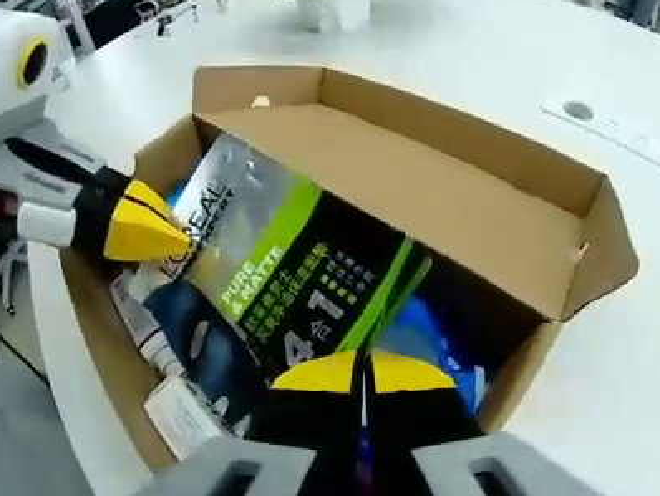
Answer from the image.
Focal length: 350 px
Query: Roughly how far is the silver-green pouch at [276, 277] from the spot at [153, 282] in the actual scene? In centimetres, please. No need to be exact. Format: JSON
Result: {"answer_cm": 9}
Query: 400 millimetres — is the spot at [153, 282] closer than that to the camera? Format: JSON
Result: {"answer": true}
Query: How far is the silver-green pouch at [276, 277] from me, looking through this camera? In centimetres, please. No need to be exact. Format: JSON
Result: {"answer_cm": 16}
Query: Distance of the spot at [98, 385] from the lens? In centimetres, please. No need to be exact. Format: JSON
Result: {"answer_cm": 23}
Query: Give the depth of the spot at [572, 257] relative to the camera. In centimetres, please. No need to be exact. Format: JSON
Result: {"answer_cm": 16}
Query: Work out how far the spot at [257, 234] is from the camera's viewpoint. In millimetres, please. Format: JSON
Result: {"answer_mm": 167}
